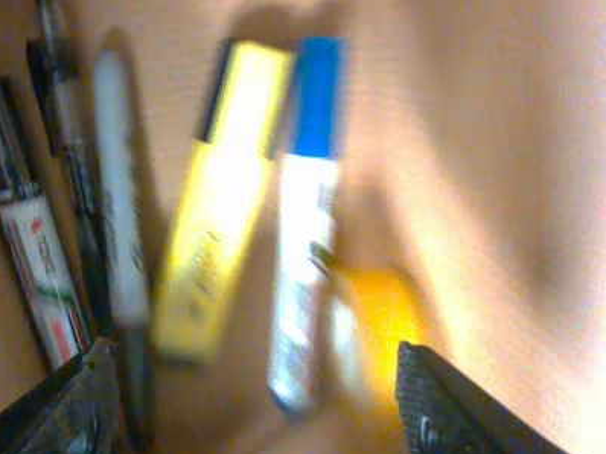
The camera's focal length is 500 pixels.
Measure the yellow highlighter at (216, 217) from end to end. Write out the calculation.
True size ≈ 11.5 cm
Opposite edges: (178, 359), (263, 44)
Size in the image = √((263 − 178)² + (359 − 44)²) = 326 px
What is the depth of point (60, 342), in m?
0.167
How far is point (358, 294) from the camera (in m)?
0.166
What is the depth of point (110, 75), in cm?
15.7
